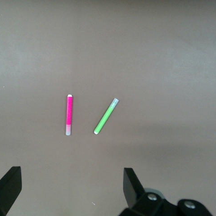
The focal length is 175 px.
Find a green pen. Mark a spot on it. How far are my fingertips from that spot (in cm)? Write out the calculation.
Where the fingertips would meet: pixel (74, 172), depth ≈ 16.4 cm
Green pen: pixel (106, 116), depth ≈ 56.1 cm
Ahead = object depth − fingertip depth = 56.1 − 16.4 = 39.7 cm
Right of the fingertips ≈ 7.6 cm
Down from the fingertips ≈ -3.4 cm
Straight-line distance = √(ahead² + right² + down²) = √(39.7² + 7.6² + (-3.4)²) = 40.6 cm
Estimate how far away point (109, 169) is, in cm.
59.6
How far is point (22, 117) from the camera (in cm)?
57.8
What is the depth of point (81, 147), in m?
0.587
